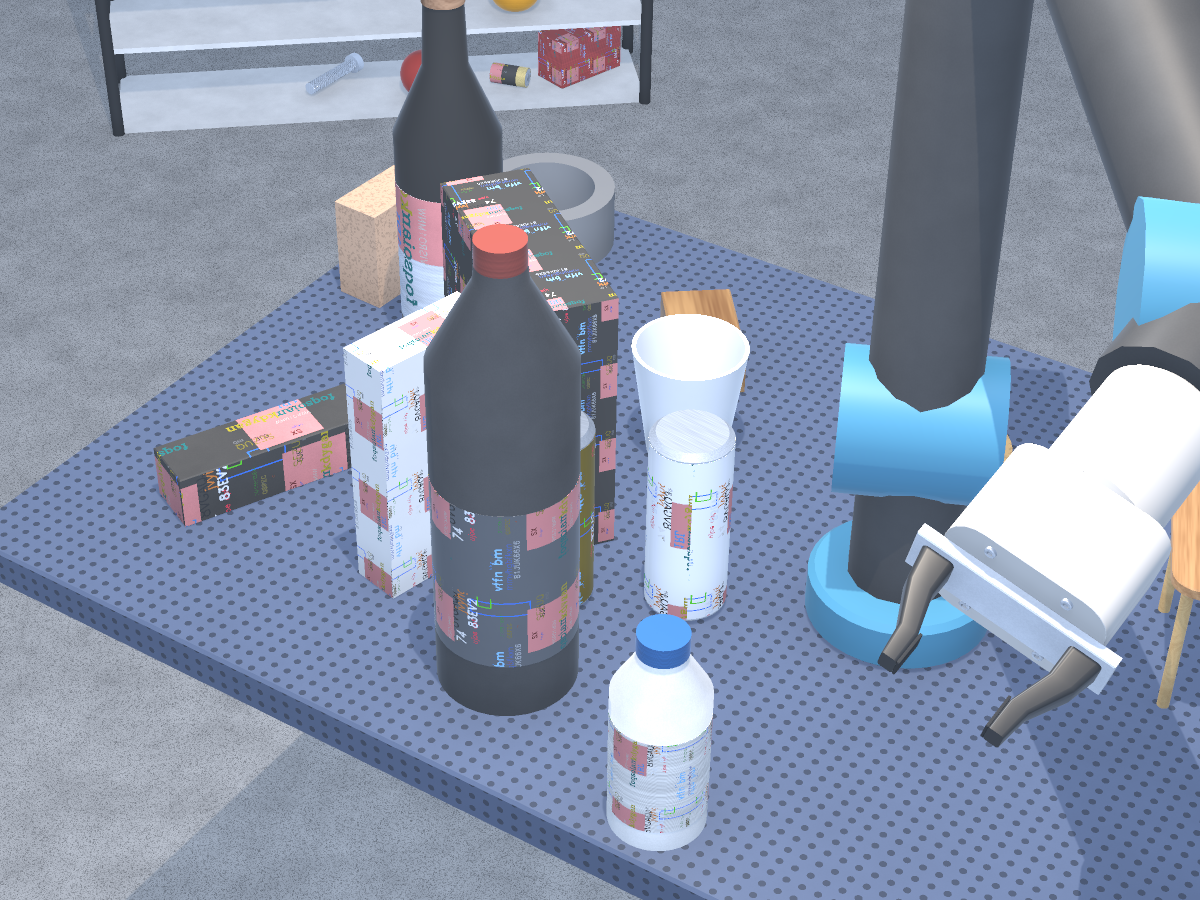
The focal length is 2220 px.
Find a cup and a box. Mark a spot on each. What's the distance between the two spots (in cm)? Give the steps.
Cup: at (688, 358), depth ≈ 155.1 cm
Box: at (255, 456), depth ≈ 148.0 cm
Offset in the image plane ≈ 30.0 cm
Depth offset = 155.1 - 148.0 = 7.1 cm
Total distance = √(offset in the image plane² + depth offset²) = √(30.0² + 7.1²) = 30.8 cm
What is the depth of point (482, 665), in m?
1.318
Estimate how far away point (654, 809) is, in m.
1.234
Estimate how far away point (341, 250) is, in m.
1.684
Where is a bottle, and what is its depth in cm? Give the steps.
Position in the image: (659, 739)
Edge pixels: (608, 730), (711, 734)
Apparent size = √((711 - 608)² + (734 - 730)²) = 103 px
Physical size ≈ 5.7 cm
Distance = focal length × physical size / apparent size = 2220 × 5.7 / 103 = 122.9 cm
